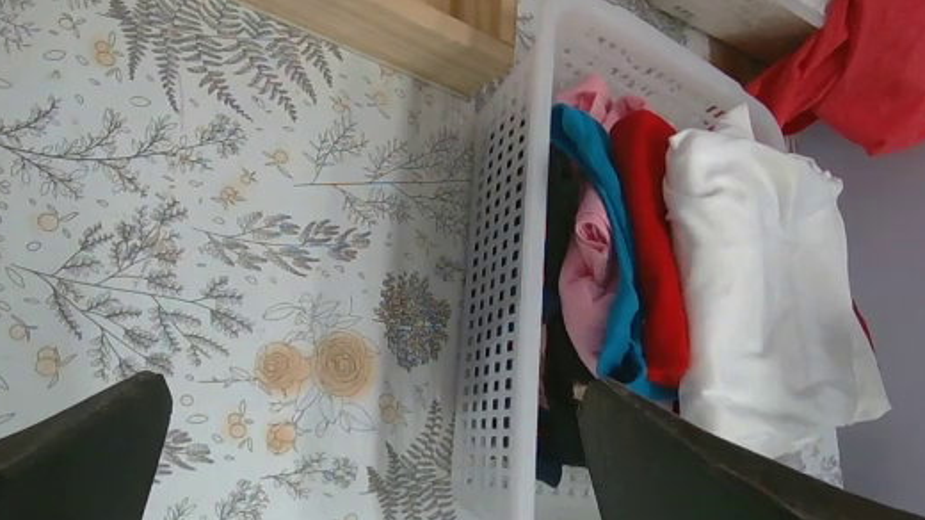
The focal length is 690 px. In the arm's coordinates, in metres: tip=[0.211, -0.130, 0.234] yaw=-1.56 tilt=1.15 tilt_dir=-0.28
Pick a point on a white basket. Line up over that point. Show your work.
White basket: pixel (586, 36)
Spot straight below the gripper: (118, 414)
Error right in the image ≈ 0.246 m
Error up in the image ≈ 0.238 m
Image right, in the arm's axes = (cos(yaw), sin(yaw)) = (cos(-1.56), sin(-1.56)) = (0.011, -1.000)
Image up, in the arm's axes = (-sin(yaw), cos(yaw)) = (1.000, 0.011)
Move = error right * image right + error up * image up = 0.246 * (0.011, -1.000) + 0.238 * (1.000, 0.011) = (0.241, -0.243) m
New position = tip + move = (0.211, -0.130) + (0.241, -0.243) = (0.452, -0.373) m
Length of the move = sqrt(0.241^2 + (-0.243)^2) = 0.342 m
Lined up before moving (within 0.02 m)? 0.342 >= 0.02, so no
